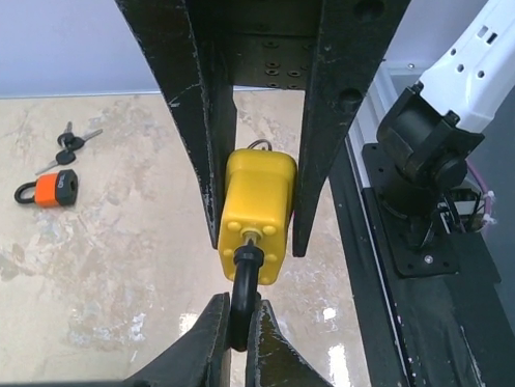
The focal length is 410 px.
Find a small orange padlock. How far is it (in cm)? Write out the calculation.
Location: (56, 189)
Endpoints: (16, 191), (78, 186)
Span in pixels = √((78 - 16)² + (191 - 186)²) = 62 px
True span ≈ 7.6 cm
Depth = focal length · true span / span in pixels = 410 · 7.6 / 62 = 50.3 cm
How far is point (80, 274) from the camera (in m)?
0.439
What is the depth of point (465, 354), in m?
0.393
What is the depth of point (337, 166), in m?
0.538
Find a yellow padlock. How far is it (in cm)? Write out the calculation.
Location: (259, 174)
Endpoints: (222, 212), (289, 220)
Span in pixels = √((289 - 222)² + (220 - 212)²) = 67 px
True span ≈ 2.5 cm
Depth = focal length · true span / span in pixels = 410 · 2.5 / 67 = 15.3 cm
